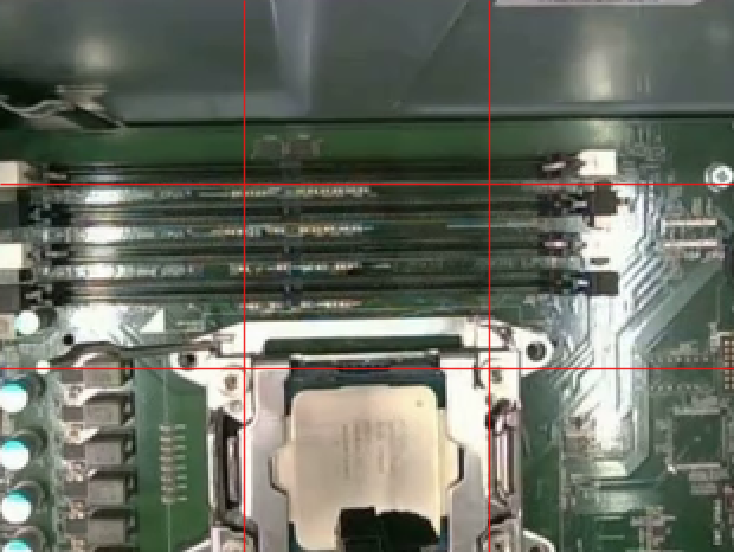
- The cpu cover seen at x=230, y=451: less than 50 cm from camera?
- yes
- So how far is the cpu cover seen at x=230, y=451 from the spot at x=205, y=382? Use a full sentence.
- Going straight from the cpu cover seen at x=230, y=451 to the spot at x=205, y=382 covers 1.9 cm.
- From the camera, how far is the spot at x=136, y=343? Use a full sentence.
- The spot at x=136, y=343 appears at a camera distance of 21.5 cm.
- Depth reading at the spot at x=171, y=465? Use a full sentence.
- Looking through the camera, the spot at x=171, y=465 is about 21.7 cm away.
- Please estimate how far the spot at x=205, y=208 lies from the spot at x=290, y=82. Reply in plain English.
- Straight-line distance, the spot at x=205, y=208 to the spot at x=290, y=82: 5.6 cm.
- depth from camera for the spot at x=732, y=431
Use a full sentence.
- The camera sees the spot at x=732, y=431 at a depth of 23.0 cm.
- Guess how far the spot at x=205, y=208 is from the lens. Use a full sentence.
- The camera sees the spot at x=205, y=208 at a depth of 21.3 cm.
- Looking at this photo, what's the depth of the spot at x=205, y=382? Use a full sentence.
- The distance from the camera to the spot at x=205, y=382 is 21.5 cm.
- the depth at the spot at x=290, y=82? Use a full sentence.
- From the lens, the spot at x=290, y=82 is about 16.9 cm away.
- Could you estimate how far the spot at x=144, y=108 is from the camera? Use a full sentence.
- The spot at x=144, y=108 appears at a camera distance of 20.1 cm.
